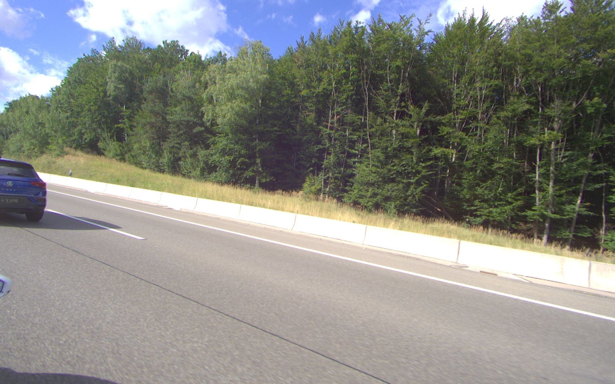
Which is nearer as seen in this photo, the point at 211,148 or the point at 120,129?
the point at 211,148

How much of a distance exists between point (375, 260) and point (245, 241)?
4.07 meters

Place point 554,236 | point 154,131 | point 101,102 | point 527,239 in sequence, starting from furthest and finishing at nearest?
point 101,102, point 154,131, point 554,236, point 527,239

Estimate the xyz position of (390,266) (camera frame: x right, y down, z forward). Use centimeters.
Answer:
(230, 181, 895)

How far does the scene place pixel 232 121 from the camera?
3323 centimetres

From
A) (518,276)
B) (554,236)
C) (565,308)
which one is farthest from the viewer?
(554,236)

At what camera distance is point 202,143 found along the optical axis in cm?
4269

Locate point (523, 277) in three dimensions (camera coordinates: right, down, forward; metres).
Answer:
(6.67, 2.29, 9.82)

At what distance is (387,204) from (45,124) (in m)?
46.3

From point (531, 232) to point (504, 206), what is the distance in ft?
13.0

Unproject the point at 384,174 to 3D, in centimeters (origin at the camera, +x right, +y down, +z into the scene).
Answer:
(736, -245, 3055)

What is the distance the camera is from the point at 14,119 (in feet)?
174

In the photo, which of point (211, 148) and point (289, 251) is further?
point (211, 148)

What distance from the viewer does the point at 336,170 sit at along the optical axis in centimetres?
3506

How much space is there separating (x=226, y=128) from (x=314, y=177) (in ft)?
42.0

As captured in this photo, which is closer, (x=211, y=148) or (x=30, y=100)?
(x=211, y=148)

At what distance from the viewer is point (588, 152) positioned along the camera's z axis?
111ft

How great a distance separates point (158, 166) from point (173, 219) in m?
34.5

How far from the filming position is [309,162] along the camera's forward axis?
40.2 metres

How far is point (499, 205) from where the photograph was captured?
29.6m

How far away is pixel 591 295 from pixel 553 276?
1173mm

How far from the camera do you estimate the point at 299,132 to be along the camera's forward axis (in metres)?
37.3

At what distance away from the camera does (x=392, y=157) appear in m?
31.6
